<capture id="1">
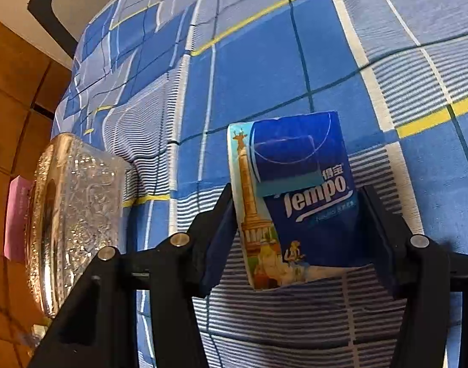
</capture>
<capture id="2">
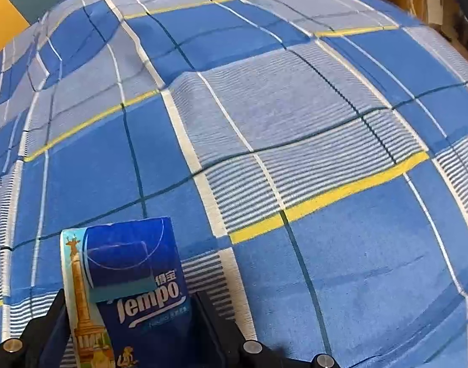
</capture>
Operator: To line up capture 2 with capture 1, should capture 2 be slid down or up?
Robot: up
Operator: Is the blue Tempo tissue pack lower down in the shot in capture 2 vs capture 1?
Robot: yes
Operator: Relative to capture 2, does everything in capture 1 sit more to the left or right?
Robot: right
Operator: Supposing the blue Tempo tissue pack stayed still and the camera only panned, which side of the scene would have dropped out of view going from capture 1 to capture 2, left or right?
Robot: left
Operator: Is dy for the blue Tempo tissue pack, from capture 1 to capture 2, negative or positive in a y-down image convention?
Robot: positive
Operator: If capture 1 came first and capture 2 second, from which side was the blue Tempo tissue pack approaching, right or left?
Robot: right
